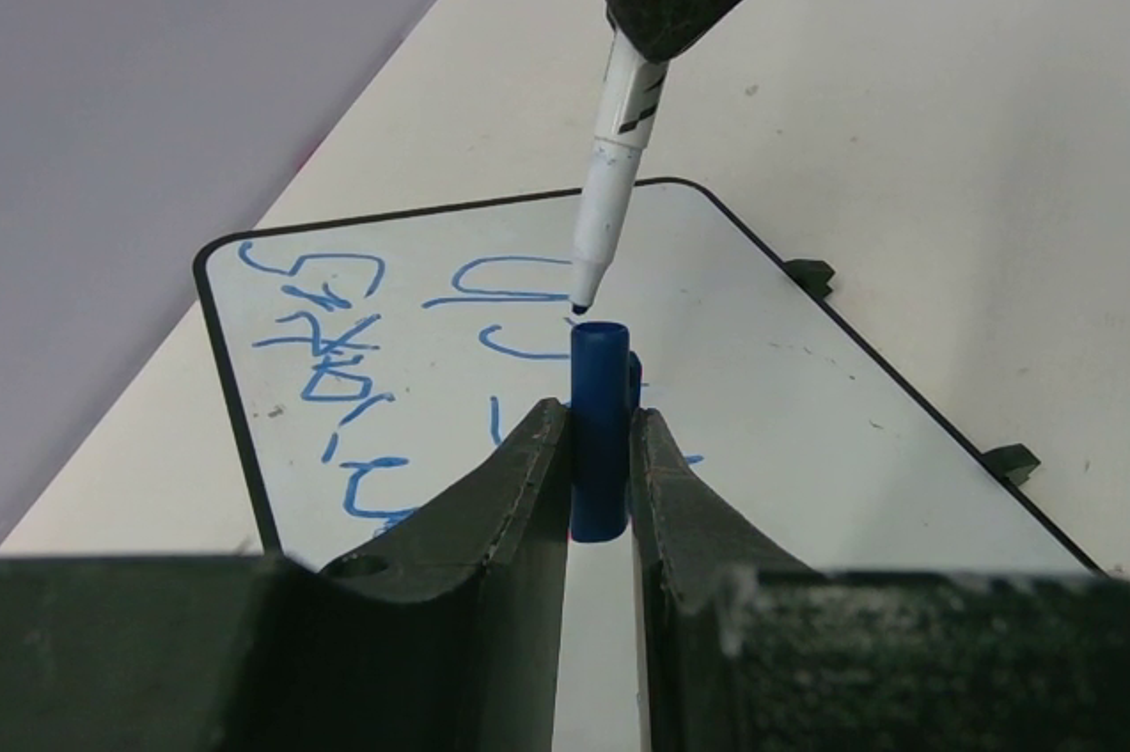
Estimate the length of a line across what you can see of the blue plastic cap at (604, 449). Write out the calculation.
True size ≈ 4.4 cm
Edges: (604, 321), (604, 540)
Size in the image = 540 − 321 = 219 px
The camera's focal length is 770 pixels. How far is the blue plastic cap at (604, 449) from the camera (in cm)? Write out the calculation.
Distance from the camera = focal length × true size / size in the image = 770 × 4.4 / 219 = 15.5 cm
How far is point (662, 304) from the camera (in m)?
0.401
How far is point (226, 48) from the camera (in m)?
0.619
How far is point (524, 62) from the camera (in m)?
0.688
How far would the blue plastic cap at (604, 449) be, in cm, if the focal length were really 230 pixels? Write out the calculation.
Distance from the camera = focal length × true size / size in the image = 230 × 4.4 / 219 = 4.6 cm
